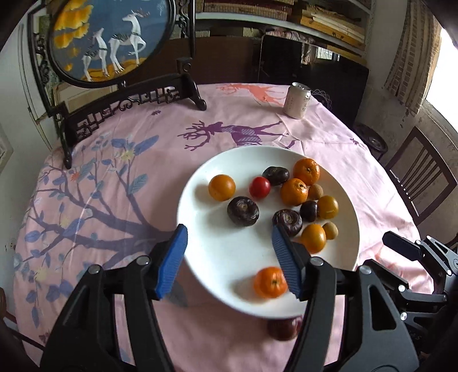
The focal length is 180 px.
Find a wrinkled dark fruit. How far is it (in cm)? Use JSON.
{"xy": [242, 209], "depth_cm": 22.0}
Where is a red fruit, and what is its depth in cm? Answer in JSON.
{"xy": [260, 186], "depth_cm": 24.0}
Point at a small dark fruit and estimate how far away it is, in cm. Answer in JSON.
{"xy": [277, 176], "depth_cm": 25.2}
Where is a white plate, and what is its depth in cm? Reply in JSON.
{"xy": [225, 255], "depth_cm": 20.2}
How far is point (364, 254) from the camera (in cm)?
20.3
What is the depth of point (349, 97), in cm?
107.8
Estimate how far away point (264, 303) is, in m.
0.156
